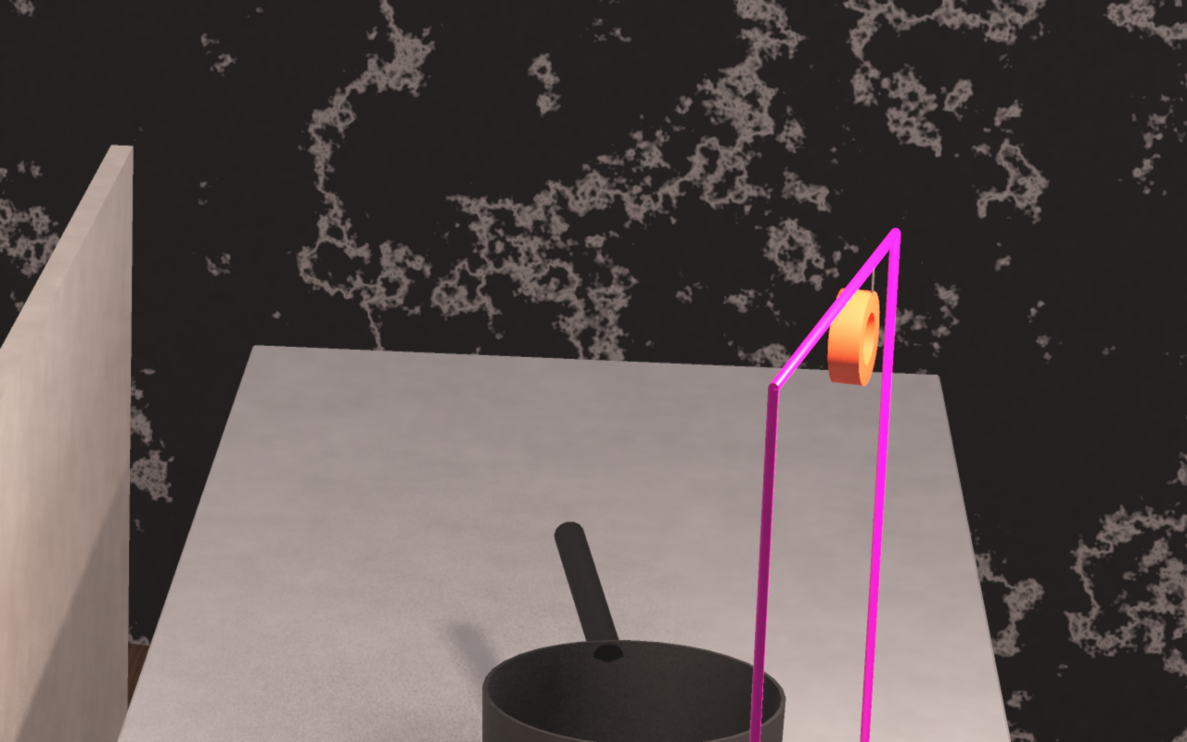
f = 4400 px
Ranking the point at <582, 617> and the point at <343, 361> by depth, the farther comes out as the point at <343, 361>.
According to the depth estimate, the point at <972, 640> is 11 ft from the camera.
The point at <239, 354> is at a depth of 19 ft.
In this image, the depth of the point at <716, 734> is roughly 10 ft.
